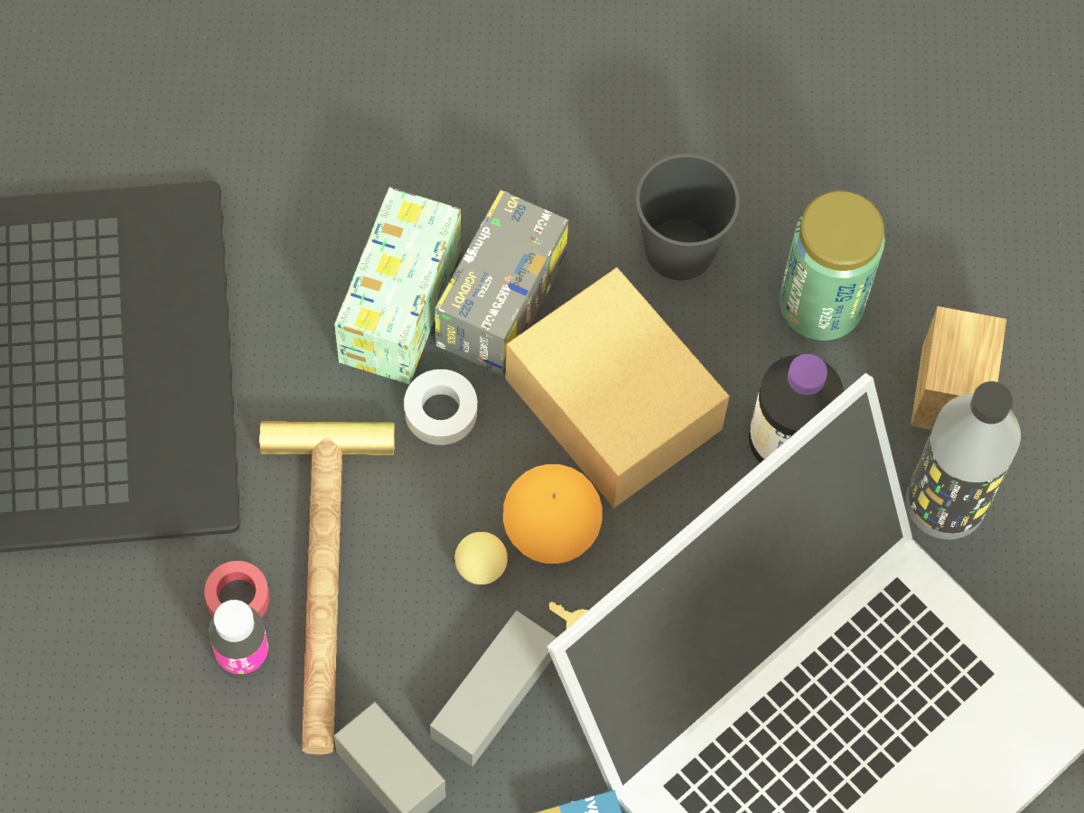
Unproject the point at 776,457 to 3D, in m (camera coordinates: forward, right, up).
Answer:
(2.002, 0.177, -0.039)

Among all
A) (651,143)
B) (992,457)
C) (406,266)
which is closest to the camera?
(992,457)

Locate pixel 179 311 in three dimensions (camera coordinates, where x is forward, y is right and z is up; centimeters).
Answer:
(224.1, -30.7, 8.1)

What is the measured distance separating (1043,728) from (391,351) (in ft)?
2.00

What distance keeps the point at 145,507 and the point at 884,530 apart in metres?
0.60

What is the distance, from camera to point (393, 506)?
2.19 metres

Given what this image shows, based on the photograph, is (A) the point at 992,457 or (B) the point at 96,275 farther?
(B) the point at 96,275

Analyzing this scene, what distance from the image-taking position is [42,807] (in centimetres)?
208.2

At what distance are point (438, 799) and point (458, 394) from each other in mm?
345

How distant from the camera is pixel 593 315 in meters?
2.18

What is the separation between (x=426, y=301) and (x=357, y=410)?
114mm

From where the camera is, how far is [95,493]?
85.56 inches

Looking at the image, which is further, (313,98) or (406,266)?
(313,98)

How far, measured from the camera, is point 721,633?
2.06 metres

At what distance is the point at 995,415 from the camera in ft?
6.56

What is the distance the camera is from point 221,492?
2.18 meters

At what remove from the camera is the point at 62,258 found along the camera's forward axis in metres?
2.26

